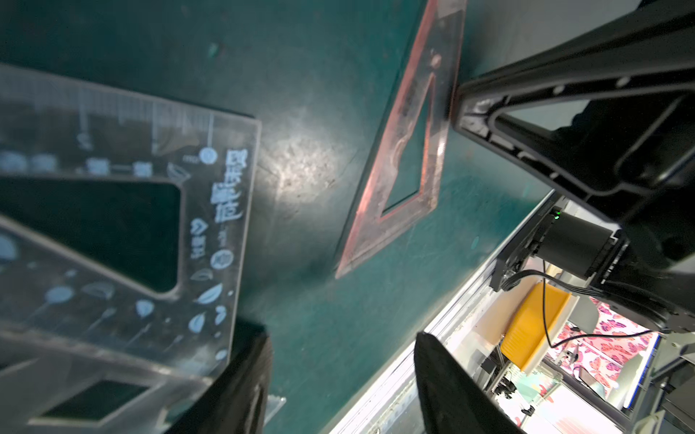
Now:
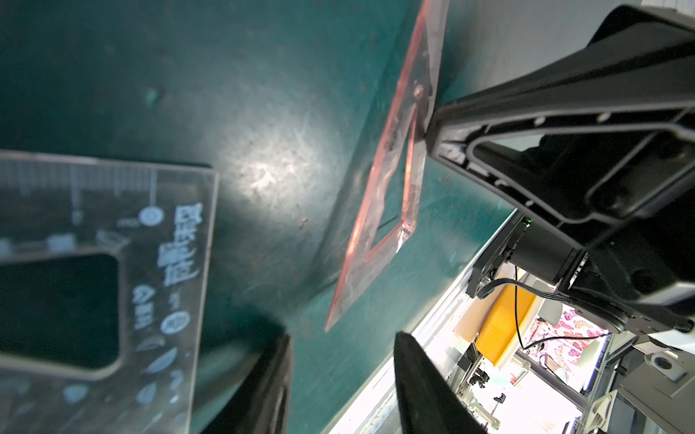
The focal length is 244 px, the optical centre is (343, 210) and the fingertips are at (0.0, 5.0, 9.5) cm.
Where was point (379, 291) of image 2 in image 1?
[400, 267]
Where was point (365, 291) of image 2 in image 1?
[378, 253]
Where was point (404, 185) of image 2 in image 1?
[423, 157]
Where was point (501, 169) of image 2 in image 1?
[524, 142]
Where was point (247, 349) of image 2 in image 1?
[279, 299]
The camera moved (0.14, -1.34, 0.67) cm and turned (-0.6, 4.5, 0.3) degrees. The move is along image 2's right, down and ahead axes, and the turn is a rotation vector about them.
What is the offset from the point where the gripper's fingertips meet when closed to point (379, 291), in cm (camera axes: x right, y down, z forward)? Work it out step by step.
In image 1: (400, 267)
Lens distortion: small
Corrected for the turn = (400, 267) rotated by (0.6, -4.5, -0.3) degrees = (380, 263)
Parallax in y = 263 − 291 = -28 px
Pixels from centre = 263 − 210 = 53 px
Depth = (focal length × move down − pixels from centre × move ahead) / parallax = (244 × (-1.34) − 53 × 0.67) / (-28) = (-326.96 − 35.51) / (-28) = -362.47 / (-28) = 12.9 cm
Right of the camera ≈ 1.9 cm
Down from the camera ≈ 4.0 cm
From the fingertips = (right, down, depth) − fingertips = (1.9, 4.0, 12.9) − (0.0, 5.0, 9.5) = (1.9, -1.0, 3.4) cm
Would the fingertips close on that exact spot? no
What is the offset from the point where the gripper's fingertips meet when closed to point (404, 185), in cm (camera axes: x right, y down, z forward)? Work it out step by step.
In image 1: (423, 157)
Lens distortion: small
Corrected for the turn = (423, 157) rotated by (0.6, -4.5, -0.3) degrees = (402, 155)
Parallax in y = 155 − 185 = -30 px
Pixels from centre = 155 − 210 = -55 px
Depth = (focal length × move down − pixels from centre × move ahead) / parallax = (244 × (-1.34) − (-55) × 0.67) / (-30) = (-326.96 − (-36.85)) / (-30) = -290.11 / (-30) = 9.7 cm
Right of the camera = (x − centre x) × depth / focal length = (404 − 343) × 9.7 / 244 = 2.4 cm
Down from the camera = (y − centre y) × depth / focal length = (185 − 210) × 9.7 / 244 = -1.0 cm
From the fingertips = (right, down, depth) − fingertips = (2.4, -1.0, 9.7) − (0.0, 5.0, 9.5) = (2.4, -6.0, 0.2) cm
Would the fingertips close on that exact spot? no
